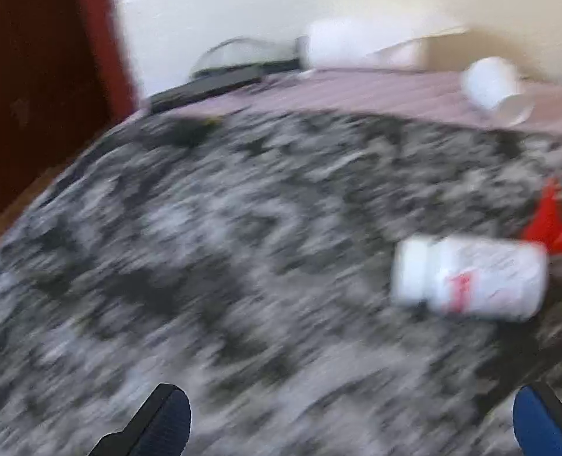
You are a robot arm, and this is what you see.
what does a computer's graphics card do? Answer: it handles the work of drawing images and video for the screen.
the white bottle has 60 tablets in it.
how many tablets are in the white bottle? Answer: 60 tablets
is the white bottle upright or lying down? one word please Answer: lying
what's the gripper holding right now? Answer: nothing, its fingers are apart and empty.
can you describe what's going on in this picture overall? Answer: it's a slightly blurry view of a mottled grey and black fabric surface, with a white bottle and something red on the right. along the back there's a pinkish strip with a white roll, a white cup and some dark items against a pale wall. two dark and blue gripper tips poke in at the bottom.
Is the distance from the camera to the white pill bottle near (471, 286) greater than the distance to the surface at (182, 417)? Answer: yes
